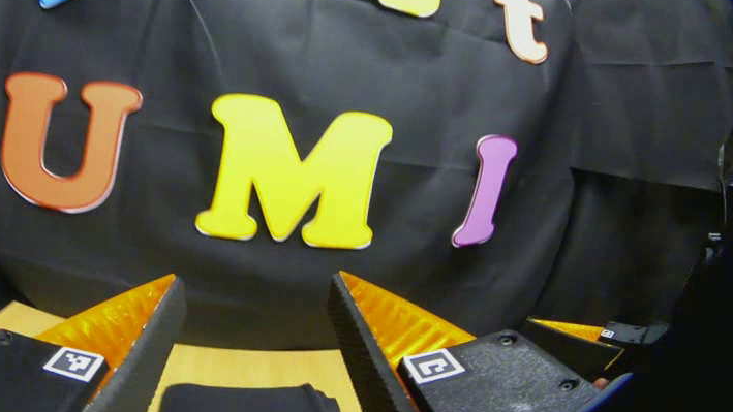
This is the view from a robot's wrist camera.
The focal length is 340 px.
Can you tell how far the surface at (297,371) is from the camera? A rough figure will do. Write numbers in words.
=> sixty-five centimetres
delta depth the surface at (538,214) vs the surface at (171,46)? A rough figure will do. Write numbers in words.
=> forty centimetres
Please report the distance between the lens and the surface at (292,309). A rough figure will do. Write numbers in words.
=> sixty centimetres
